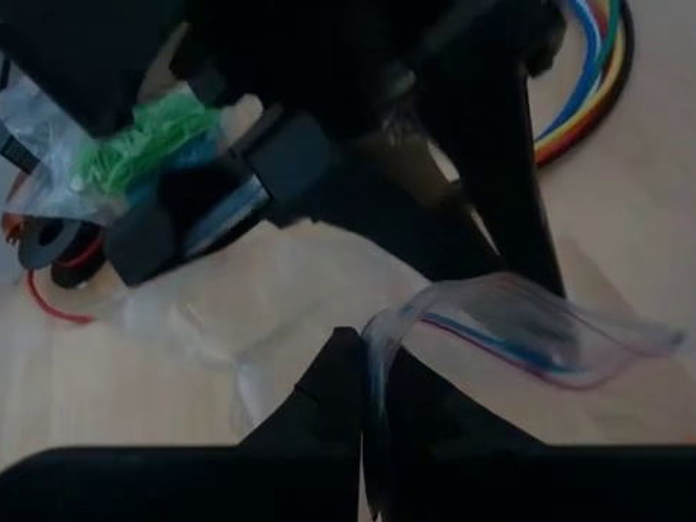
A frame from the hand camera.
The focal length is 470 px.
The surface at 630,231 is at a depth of 0.237 meters.
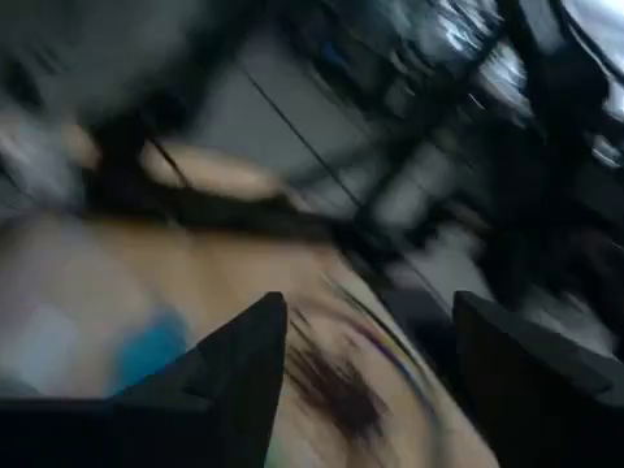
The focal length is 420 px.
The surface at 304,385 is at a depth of 0.407 meters.
